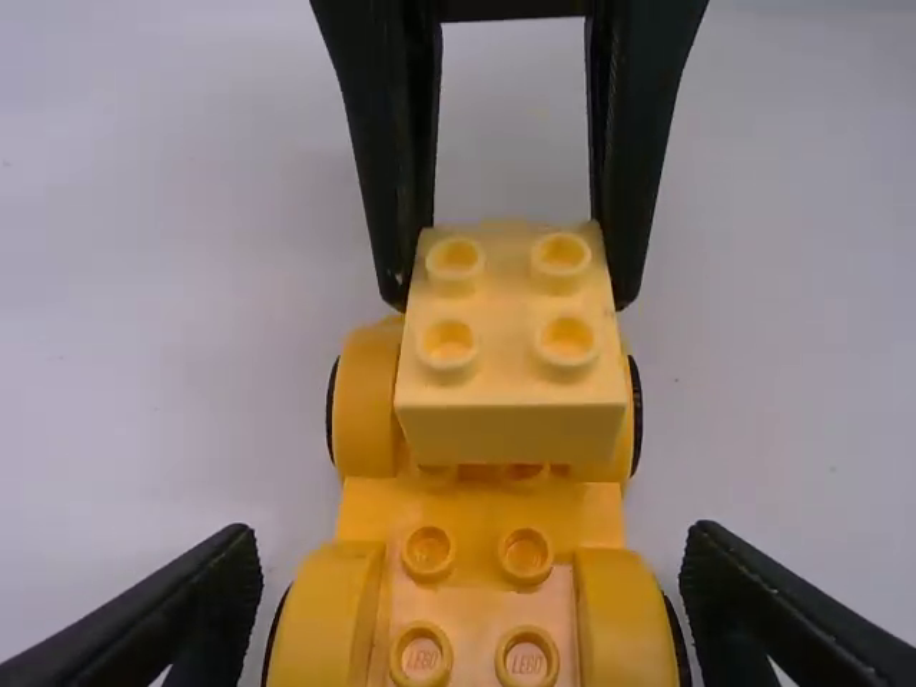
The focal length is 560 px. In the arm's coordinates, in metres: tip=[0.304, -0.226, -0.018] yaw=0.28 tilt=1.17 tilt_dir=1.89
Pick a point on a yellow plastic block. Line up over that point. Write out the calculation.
Yellow plastic block: pixel (513, 375)
Where the gripper would land: (473, 551)
Offset right in the picture: about 0.009 m
Offset up in the picture: about 0.013 m
Picture right, in the arm's axes = (cos(yaw), sin(yaw)) = (cos(0.28), sin(0.28)) = (0.961, 0.276)
Picture up, in the arm's axes = (-sin(yaw), cos(yaw)) = (-0.276, 0.961)
Move = offset right * picture right + offset up * picture up = 0.009 * (0.961, 0.276) + 0.013 * (-0.276, 0.961) = (0.005, 0.015) m
Target = tip + move = (0.304, -0.226) + (0.005, 0.015) = (0.309, -0.211) m
Length of the move = sqrt(0.005^2 + 0.015^2) = 0.016 m
Lined up to begin with (within 0.02 m)? 0.016 < 0.02, so yes
